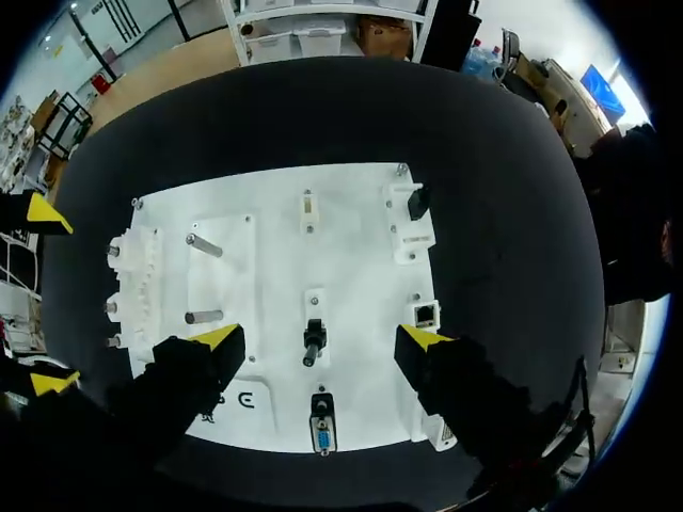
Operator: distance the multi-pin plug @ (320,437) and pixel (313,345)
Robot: 6 centimeters
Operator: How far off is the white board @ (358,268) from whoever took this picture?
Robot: 17 centimeters
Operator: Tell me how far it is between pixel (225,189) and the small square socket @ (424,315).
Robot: 19 centimeters
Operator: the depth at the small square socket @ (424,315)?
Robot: 14 centimeters
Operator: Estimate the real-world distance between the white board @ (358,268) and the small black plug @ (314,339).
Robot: 7 centimeters
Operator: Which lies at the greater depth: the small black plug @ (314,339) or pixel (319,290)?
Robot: pixel (319,290)
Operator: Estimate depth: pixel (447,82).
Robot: 24 centimeters
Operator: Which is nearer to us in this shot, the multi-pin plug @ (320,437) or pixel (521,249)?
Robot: the multi-pin plug @ (320,437)
